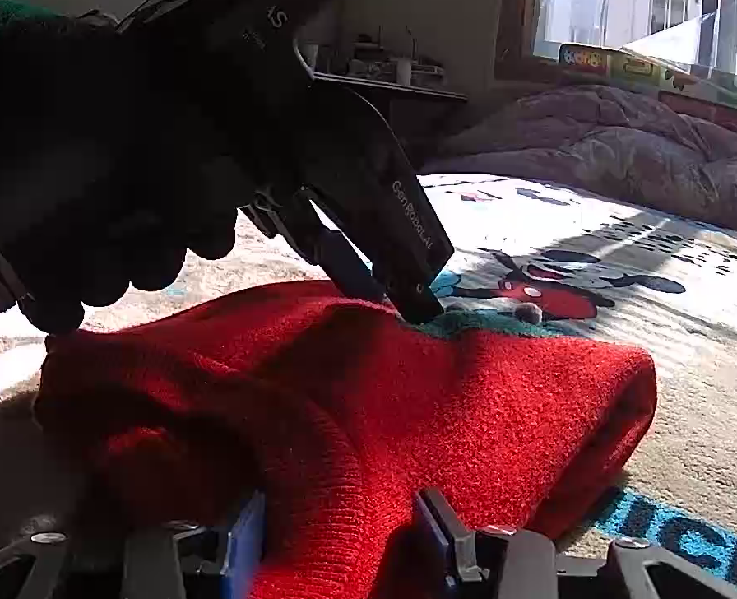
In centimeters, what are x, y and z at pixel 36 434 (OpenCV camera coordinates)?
(-12.4, 4.8, 20.1)

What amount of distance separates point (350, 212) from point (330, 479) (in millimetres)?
95

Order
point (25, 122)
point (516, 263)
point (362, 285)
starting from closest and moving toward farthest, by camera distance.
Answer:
point (25, 122), point (362, 285), point (516, 263)

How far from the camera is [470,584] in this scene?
9.0 centimetres

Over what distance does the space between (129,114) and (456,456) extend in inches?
5.29

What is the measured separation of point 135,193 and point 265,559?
110 millimetres

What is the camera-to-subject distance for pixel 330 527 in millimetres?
131

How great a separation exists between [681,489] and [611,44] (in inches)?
72.98

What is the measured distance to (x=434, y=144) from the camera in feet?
6.18

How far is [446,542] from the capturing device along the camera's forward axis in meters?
0.10

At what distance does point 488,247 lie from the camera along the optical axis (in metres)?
0.61

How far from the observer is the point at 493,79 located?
1972 millimetres

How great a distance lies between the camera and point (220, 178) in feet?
0.62

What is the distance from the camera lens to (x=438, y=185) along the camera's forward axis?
3.498ft

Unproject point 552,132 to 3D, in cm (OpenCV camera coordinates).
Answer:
(50.3, -46.4, 159.1)

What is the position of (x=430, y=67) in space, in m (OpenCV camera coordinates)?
(0.210, -0.774, 1.943)

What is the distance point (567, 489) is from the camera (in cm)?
18.8

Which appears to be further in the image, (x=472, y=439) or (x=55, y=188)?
(x=472, y=439)

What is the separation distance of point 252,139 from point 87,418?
0.11 metres

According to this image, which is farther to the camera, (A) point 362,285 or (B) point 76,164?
(A) point 362,285

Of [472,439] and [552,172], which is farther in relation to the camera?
[552,172]

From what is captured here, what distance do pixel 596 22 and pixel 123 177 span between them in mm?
1960

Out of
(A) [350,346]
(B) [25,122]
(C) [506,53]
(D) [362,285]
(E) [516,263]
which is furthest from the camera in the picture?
(C) [506,53]
